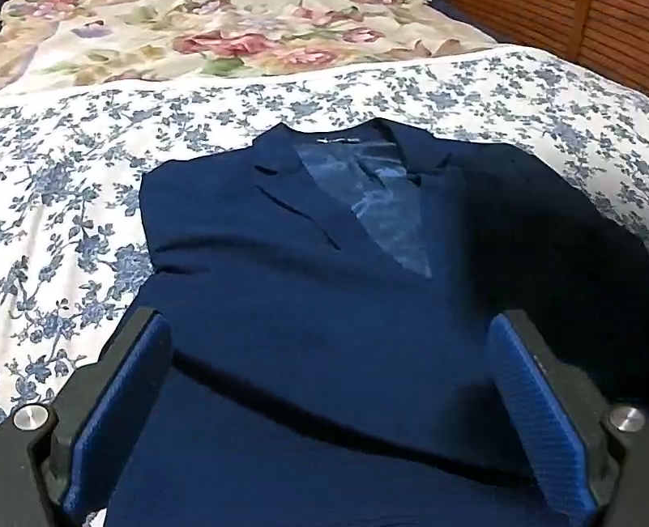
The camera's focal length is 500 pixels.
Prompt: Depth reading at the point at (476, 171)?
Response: Looks like 51.9 cm.

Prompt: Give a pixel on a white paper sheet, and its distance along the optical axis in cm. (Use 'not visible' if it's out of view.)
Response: not visible

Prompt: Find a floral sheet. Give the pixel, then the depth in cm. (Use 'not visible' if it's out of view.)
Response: (18, 197), 41.3 cm

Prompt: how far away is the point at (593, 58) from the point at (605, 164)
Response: Around 57.6 cm, point to point.

